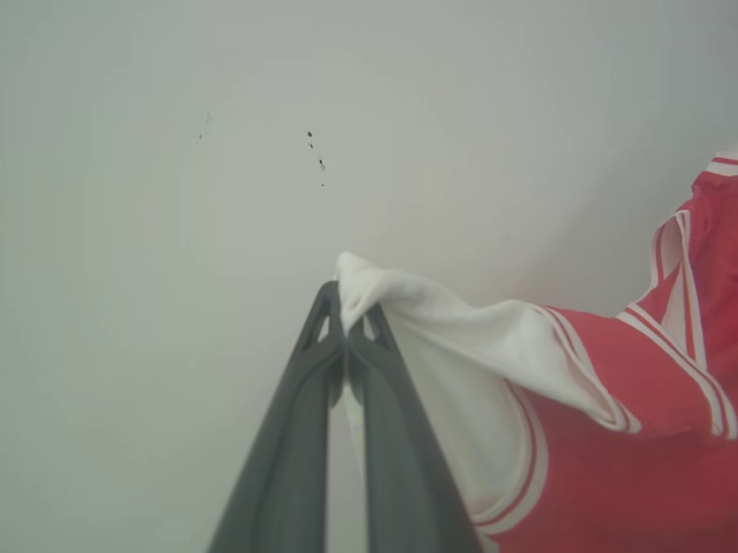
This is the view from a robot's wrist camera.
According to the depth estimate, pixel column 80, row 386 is 34.1 centimeters from the camera.
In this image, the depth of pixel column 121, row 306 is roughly 35.0 centimeters.
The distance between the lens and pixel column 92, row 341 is 33.6 centimeters.
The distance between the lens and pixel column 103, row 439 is 36.1 centimeters.
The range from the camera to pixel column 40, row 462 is 35.1 centimeters.
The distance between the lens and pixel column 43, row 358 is 32.6 centimeters.
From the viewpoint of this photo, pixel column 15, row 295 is 31.6 centimeters away.
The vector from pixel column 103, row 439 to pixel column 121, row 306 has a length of 13.5 centimeters.
